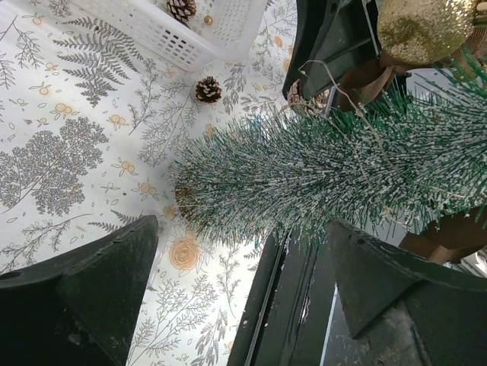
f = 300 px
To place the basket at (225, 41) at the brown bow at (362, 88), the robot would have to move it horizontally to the right in the image.
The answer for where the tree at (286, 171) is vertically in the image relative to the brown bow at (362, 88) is down.
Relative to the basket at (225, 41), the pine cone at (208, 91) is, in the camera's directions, 2.4 centimeters to the left, 7.0 centimeters down and 0.4 centimeters forward.
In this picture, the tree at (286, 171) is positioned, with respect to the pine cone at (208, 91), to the right.
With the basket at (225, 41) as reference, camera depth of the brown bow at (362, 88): closer.
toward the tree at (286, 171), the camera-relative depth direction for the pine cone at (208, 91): closer
